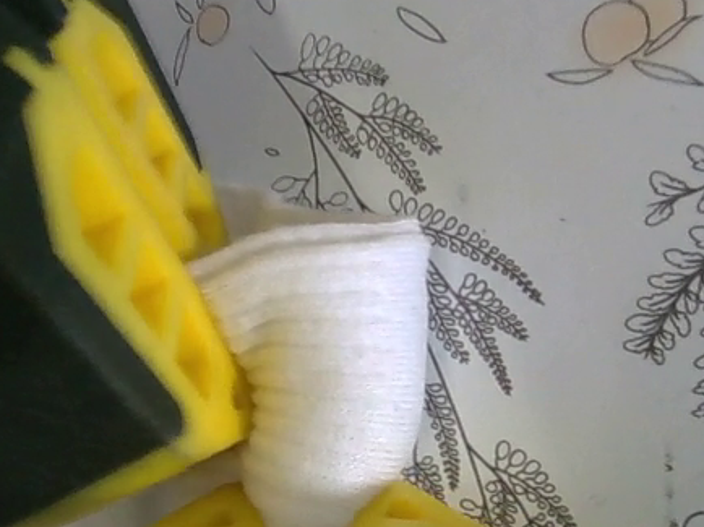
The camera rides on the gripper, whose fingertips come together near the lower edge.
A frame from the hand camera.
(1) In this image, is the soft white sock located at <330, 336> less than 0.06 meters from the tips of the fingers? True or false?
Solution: true
